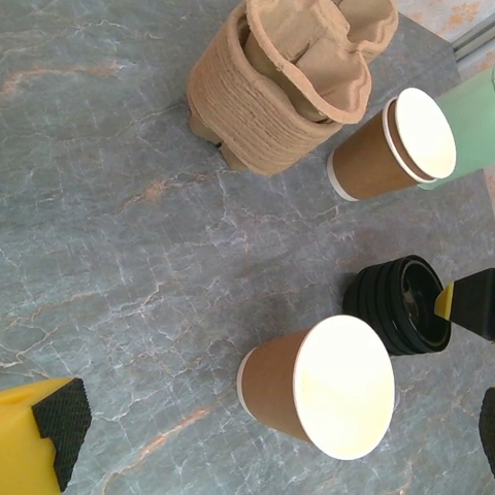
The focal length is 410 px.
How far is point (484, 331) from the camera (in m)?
0.33
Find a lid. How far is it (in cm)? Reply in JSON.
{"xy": [425, 133], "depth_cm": 36.9}
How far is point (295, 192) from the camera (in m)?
0.40
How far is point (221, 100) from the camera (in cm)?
27.7
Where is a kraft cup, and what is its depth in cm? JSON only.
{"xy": [318, 384], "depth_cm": 24.5}
